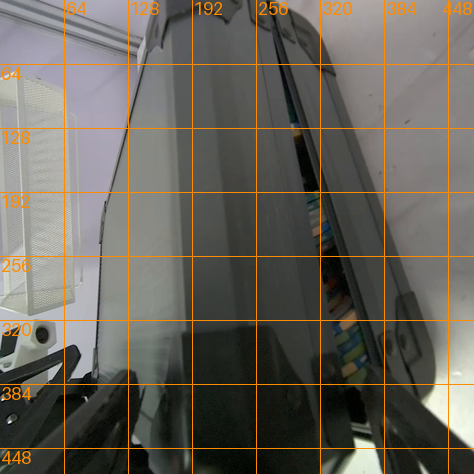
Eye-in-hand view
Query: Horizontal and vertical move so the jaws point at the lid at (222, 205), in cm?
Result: 0.9 centimetres left and 5.6 centimetres up
